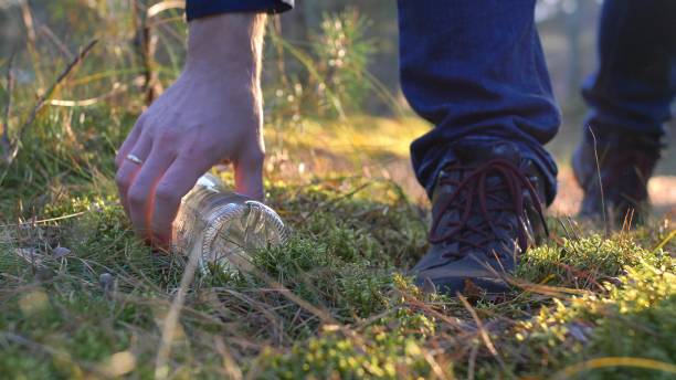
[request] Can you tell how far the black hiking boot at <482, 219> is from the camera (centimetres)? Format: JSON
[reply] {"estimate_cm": 101.6}
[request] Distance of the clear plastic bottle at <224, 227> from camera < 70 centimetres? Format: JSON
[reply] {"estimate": false}
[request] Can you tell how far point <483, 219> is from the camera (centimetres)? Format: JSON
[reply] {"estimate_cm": 101.3}
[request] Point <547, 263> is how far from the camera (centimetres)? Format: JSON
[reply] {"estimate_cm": 91.5}
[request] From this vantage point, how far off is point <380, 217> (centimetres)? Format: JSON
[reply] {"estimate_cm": 122.1}
